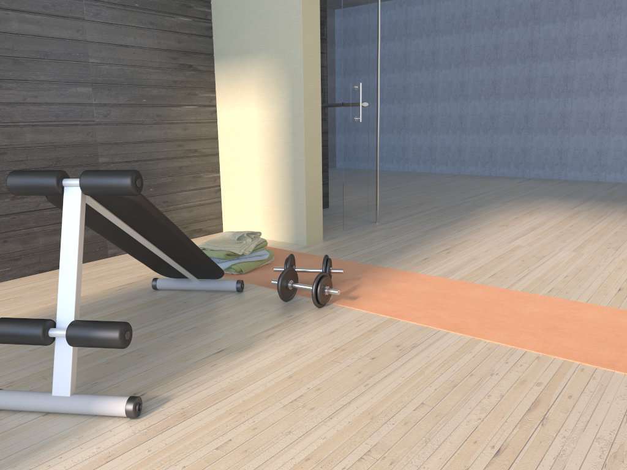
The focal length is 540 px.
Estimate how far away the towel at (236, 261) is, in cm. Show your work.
Endpoints: (213, 260), (270, 252)
True size ≈ 36.1 cm
Size in the image = sqrt((270 - 213)^2 + (260 - 252)^2) = 58 px
Distance from the camera = focal length * true size / size in the image = 540 * 36.1 / 58 = 336.1 cm
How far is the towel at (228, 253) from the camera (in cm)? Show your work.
Endpoints: (205, 253), (267, 245)
True size ≈ 39.5 cm
Size in the image = sqrt((267 - 205)^2 + (253 - 245)^2) = 63 px
Distance from the camera = focal length * true size / size in the image = 540 * 39.5 / 63 = 338.6 cm
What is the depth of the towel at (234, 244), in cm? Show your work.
Endpoints: (202, 243), (260, 243)
True size ≈ 36.3 cm
Size in the image = 260 - 202 = 58 px
Distance from the camera = focal length * true size / size in the image = 540 * 36.3 / 58 = 338.0 cm
